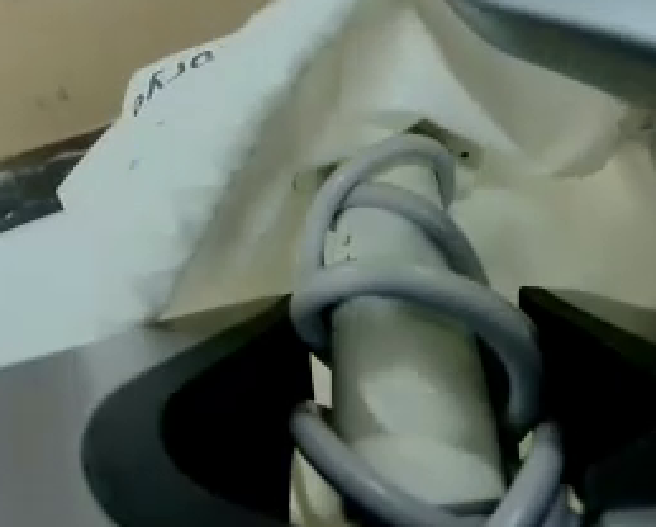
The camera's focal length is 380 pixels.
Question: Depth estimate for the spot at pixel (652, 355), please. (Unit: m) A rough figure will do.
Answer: 0.06

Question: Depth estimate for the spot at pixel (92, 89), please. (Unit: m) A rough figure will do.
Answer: 0.33

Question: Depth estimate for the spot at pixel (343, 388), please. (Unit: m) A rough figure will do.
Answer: 0.09

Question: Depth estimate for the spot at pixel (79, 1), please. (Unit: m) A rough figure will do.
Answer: 0.26

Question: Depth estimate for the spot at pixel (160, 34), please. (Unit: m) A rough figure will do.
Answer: 0.32

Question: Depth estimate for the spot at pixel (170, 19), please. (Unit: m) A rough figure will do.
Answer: 0.31

